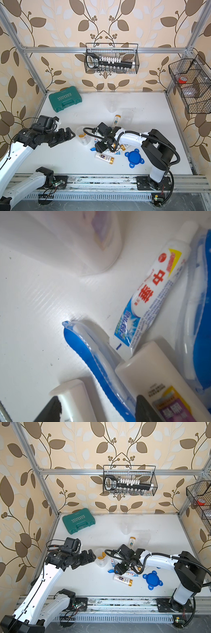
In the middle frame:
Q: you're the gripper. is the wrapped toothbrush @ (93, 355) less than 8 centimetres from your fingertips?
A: Yes.
